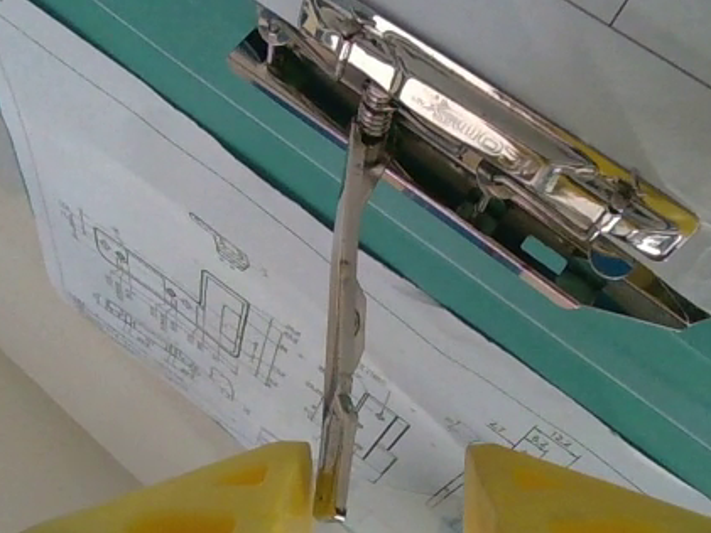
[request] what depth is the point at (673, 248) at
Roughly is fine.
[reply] Approximately 4 inches.
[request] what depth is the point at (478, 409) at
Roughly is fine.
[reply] Approximately 7 inches.
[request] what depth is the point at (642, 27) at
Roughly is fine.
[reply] Approximately 3 inches.
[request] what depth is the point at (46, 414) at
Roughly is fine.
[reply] Approximately 27 inches.
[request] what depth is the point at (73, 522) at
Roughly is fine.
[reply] Approximately 3 inches.
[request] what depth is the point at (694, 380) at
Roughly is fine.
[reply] Approximately 5 inches.
